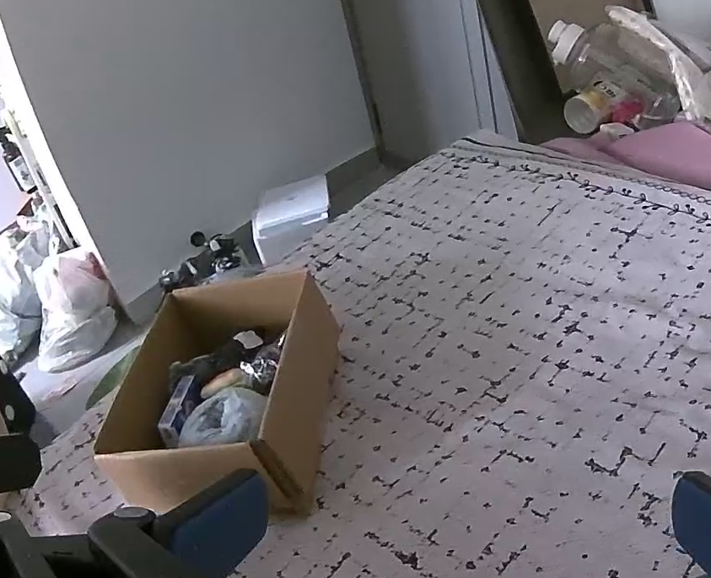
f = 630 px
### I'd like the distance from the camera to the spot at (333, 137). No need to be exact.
187 cm.

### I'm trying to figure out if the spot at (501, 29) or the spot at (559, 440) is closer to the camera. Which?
The spot at (559, 440).

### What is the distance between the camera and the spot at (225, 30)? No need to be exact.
154 cm.

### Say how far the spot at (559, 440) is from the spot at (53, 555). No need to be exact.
41 cm.

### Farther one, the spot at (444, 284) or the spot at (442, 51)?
The spot at (442, 51).

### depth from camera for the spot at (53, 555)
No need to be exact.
8 cm.

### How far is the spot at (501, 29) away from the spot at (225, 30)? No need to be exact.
91 cm.

